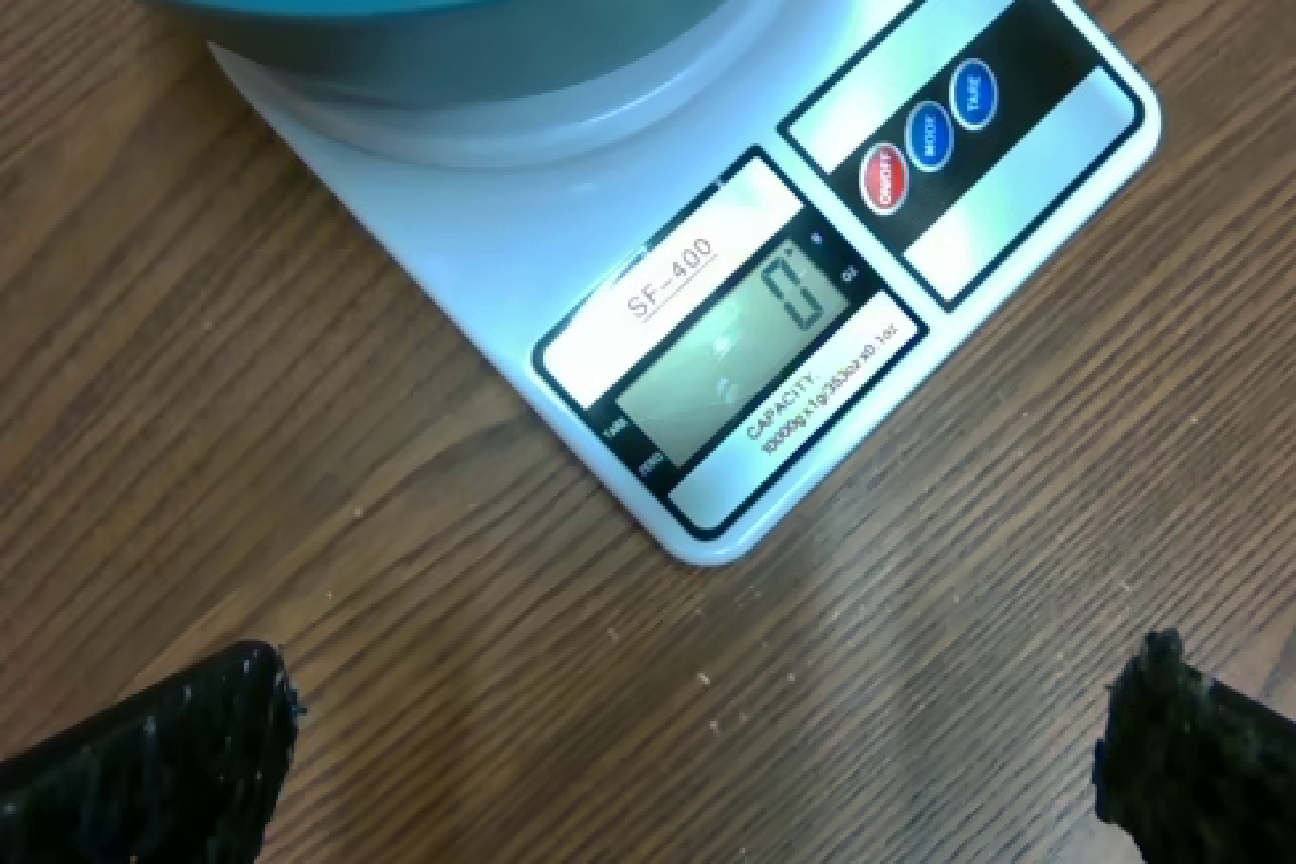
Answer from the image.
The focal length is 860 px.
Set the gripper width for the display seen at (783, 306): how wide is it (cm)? 2.0
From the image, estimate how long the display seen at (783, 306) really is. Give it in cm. 5.1
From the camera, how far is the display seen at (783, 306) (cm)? 18.4
